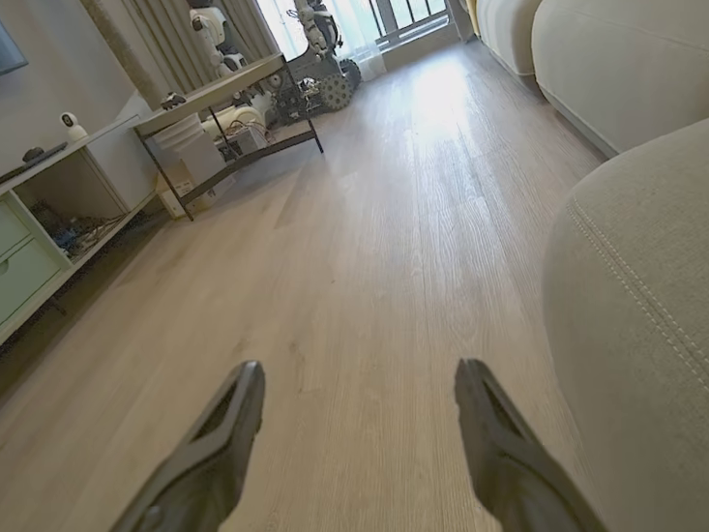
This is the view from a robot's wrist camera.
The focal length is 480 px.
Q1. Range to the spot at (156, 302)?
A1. around 1.67 metres

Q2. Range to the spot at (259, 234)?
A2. around 1.80 metres

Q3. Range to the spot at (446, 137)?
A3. around 1.85 metres

